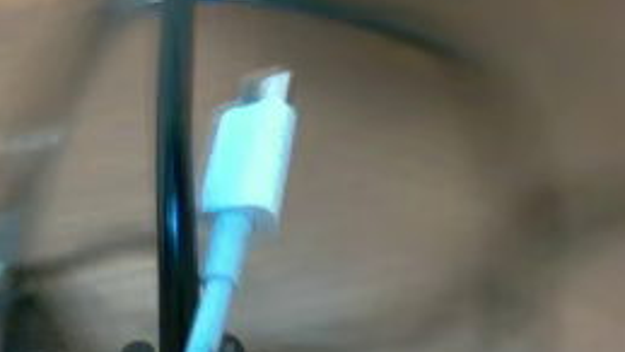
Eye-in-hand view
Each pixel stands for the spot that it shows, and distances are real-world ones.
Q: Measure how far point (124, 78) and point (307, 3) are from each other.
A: 6.1 centimeters
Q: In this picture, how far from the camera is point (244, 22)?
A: 24.1 centimeters
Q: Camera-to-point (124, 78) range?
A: 24.1 centimeters
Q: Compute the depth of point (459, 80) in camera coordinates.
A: 23.9 centimeters
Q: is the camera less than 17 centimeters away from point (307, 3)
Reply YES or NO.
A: NO
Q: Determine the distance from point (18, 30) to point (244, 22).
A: 7.5 centimeters
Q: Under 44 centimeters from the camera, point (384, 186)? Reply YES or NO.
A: YES
